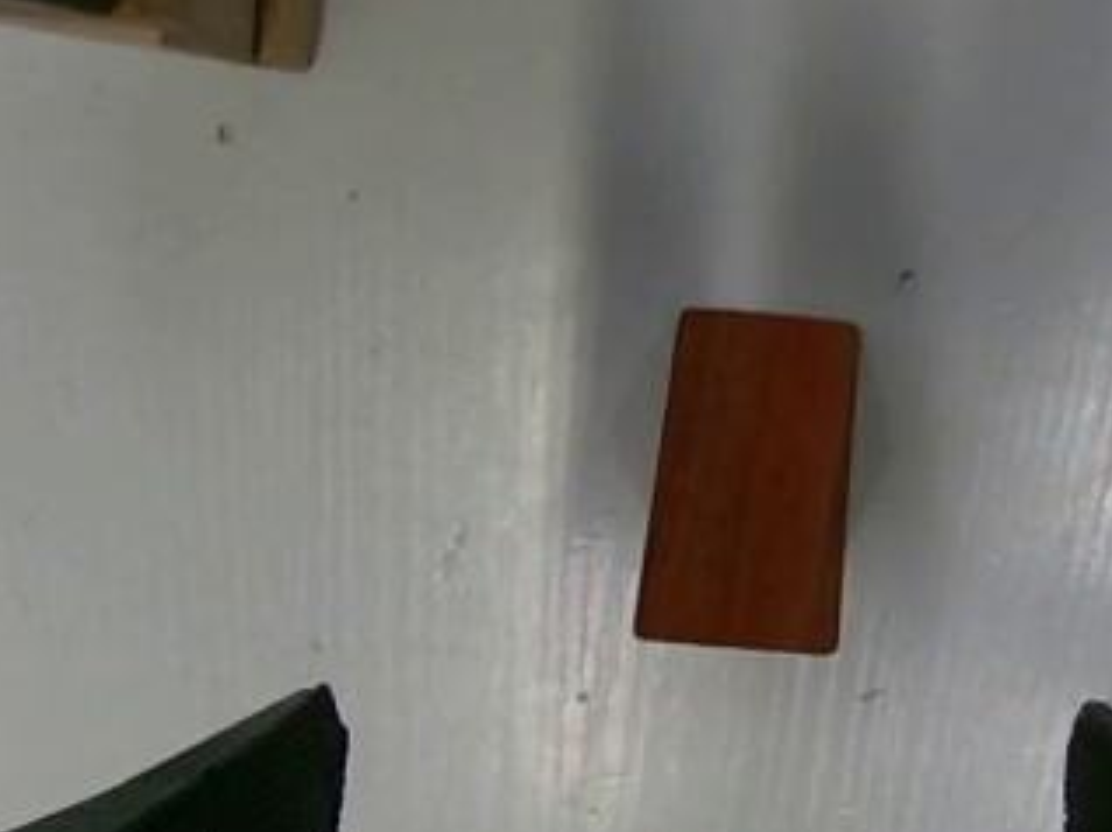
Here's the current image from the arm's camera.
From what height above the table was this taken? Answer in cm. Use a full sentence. The camera is 22.5 centimeters above the table.
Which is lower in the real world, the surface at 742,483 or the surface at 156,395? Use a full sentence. The one that's lower is the surface at 156,395.
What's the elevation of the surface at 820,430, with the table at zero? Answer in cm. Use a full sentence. Measured up from the table, the surface at 820,430 is at 2.0 centimeters.
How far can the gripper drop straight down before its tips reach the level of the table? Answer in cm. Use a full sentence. The tool tip's height over the table is 8.8 centimeters.
